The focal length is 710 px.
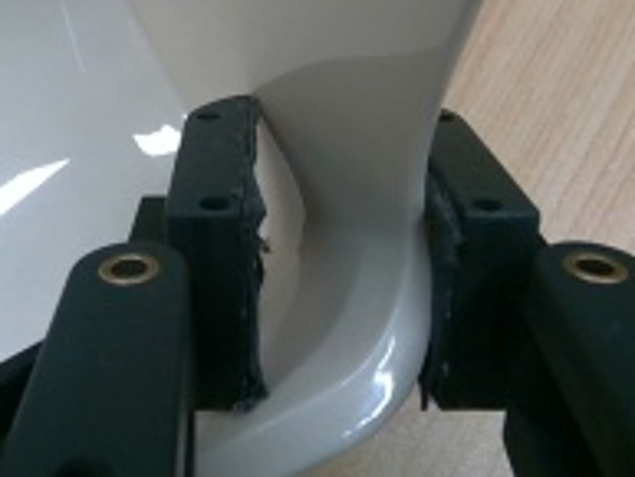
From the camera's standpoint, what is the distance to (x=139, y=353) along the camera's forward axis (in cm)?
6.4

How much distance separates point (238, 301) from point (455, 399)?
3.0 cm

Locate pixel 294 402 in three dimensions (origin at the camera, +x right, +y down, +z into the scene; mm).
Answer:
(-3, 20, 89)

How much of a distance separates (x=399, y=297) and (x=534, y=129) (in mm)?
75

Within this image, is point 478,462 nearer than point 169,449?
No

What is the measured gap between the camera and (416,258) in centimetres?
9.7

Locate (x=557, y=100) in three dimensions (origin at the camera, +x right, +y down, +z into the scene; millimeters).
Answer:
(52, -31, 158)

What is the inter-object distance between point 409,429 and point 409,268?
42 millimetres

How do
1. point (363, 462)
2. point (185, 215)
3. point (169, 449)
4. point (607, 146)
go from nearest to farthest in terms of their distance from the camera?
1. point (169, 449)
2. point (185, 215)
3. point (363, 462)
4. point (607, 146)

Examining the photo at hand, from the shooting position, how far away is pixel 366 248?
10.1cm

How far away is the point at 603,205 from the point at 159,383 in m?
0.115

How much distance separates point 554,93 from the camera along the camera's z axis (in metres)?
0.159

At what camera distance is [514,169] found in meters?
0.150

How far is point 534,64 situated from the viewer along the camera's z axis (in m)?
0.161

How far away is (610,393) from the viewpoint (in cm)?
6.2

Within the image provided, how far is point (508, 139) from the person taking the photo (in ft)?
0.501

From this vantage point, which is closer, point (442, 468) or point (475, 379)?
point (475, 379)

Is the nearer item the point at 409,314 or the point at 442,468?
the point at 409,314

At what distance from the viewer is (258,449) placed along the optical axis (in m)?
0.087

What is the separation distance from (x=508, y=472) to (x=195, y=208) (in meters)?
0.079

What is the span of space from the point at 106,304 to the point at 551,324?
0.044 metres

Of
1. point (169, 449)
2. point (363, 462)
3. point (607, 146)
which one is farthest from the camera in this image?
point (607, 146)

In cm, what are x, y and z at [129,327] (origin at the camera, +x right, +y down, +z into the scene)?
(-1.8, 0.8, 6.7)
